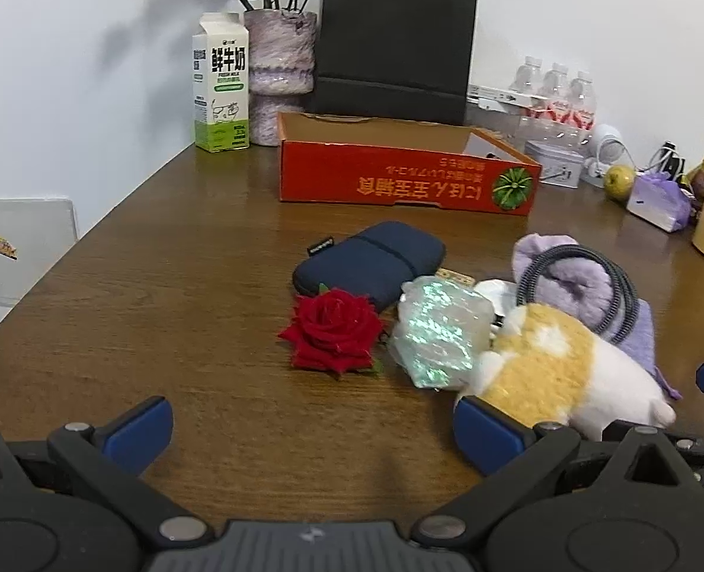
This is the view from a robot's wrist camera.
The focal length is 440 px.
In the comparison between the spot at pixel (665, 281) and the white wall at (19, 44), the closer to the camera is the spot at pixel (665, 281).
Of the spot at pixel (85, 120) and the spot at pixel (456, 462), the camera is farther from the spot at pixel (85, 120).
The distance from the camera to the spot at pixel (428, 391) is 252 mm.
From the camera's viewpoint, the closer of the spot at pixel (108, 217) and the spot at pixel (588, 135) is the spot at pixel (108, 217).
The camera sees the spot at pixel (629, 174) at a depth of 681 mm.
